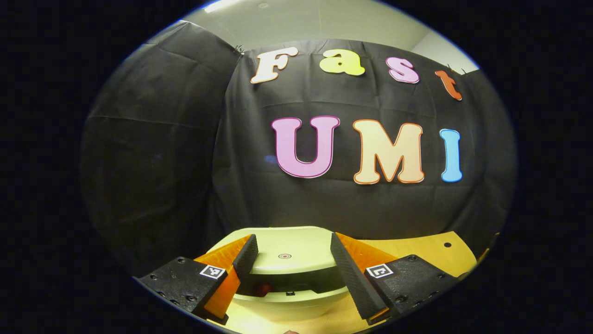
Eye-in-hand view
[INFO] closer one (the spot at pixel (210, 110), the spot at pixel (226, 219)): the spot at pixel (210, 110)
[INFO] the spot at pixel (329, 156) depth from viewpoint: 60.4 centimetres
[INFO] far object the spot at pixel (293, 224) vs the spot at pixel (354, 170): the spot at pixel (293, 224)
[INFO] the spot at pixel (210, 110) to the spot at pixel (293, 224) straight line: 77.2 centimetres
